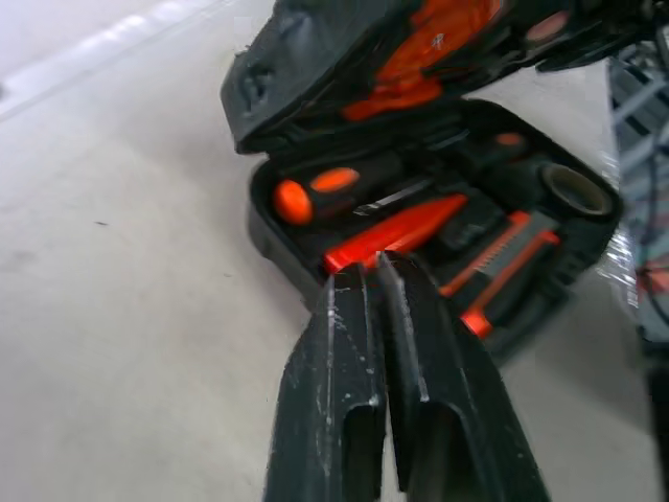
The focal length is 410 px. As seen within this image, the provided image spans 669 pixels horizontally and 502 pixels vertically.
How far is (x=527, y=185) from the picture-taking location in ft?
0.826

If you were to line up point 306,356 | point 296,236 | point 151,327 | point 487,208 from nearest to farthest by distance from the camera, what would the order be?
point 306,356, point 151,327, point 296,236, point 487,208

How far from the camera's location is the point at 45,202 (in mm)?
164

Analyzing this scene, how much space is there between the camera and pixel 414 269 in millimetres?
82

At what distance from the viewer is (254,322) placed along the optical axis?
171 mm

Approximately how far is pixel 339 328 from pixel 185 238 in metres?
0.130

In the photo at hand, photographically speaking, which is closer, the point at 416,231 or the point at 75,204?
the point at 75,204

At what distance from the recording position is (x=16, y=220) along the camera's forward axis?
156mm

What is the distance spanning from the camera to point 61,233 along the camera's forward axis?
16.0 cm

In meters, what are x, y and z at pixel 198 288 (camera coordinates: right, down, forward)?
(-0.057, 0.015, 0.169)

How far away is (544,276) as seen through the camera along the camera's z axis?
214 mm

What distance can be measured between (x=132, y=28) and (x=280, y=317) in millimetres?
197

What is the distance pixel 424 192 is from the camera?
0.761 feet

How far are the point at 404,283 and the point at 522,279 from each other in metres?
0.152

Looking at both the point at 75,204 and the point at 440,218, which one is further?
the point at 440,218

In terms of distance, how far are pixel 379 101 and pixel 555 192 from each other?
0.124 meters

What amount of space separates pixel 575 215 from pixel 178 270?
22.5cm

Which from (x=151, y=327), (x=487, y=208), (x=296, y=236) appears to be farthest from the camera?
(x=487, y=208)

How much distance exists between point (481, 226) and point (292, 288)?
0.110 metres

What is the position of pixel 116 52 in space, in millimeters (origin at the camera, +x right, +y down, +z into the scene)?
(-122, -109, 225)

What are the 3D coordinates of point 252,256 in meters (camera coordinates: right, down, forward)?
(-0.038, 0.003, 0.186)

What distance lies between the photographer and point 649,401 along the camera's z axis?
238 mm
